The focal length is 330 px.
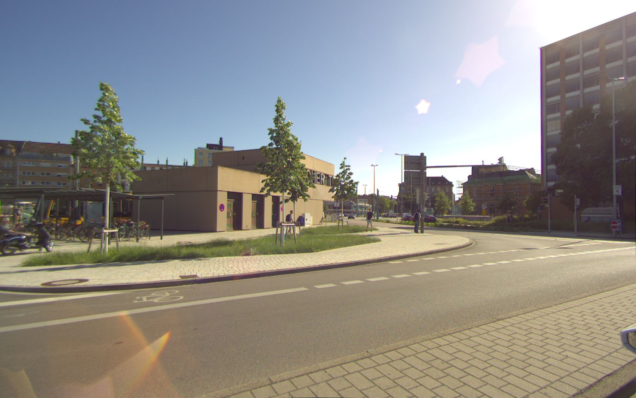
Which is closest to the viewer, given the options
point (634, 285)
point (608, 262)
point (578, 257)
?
point (634, 285)

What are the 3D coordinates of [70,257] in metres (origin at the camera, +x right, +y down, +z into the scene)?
(-8.00, 1.72, 10.41)

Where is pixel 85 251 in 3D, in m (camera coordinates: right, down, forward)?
(-7.99, 1.64, 11.09)

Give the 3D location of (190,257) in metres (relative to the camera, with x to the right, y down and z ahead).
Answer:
(-4.11, 1.70, 10.33)

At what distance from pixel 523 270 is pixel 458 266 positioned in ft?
4.78

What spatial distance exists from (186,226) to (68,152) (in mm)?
13584

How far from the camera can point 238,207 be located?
84.4 ft

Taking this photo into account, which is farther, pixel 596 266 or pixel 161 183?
pixel 161 183

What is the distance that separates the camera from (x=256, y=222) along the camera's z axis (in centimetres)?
2819

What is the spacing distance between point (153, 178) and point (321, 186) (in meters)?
19.6

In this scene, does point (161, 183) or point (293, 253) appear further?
point (161, 183)

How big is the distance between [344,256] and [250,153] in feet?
83.0

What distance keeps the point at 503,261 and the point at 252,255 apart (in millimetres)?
7452

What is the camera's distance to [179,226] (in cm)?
2442

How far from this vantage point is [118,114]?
11841 mm

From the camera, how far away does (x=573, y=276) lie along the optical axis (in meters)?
7.10

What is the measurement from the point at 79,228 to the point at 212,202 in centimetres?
812

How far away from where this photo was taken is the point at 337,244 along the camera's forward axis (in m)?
14.1

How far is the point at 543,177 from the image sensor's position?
73.1 m

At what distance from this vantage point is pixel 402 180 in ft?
86.8

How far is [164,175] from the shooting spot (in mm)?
25374

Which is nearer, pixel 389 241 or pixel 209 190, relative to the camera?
pixel 389 241

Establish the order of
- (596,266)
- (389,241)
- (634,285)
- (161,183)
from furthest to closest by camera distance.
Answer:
(161,183), (389,241), (596,266), (634,285)
